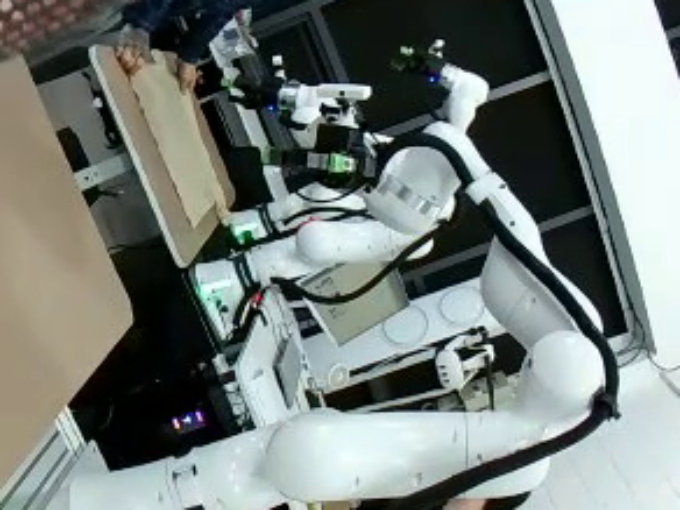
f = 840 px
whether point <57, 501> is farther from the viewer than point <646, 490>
No
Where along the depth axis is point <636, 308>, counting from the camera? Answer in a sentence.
That's 4.94m.
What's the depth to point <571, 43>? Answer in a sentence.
That's 4.51m.
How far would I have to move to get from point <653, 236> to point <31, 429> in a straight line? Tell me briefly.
4.52m
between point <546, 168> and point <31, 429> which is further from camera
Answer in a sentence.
Point <546, 168> is the farther one.
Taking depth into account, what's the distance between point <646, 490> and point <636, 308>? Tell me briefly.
Around 1.56m.
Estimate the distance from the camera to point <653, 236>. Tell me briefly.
Estimated at 4.74m.
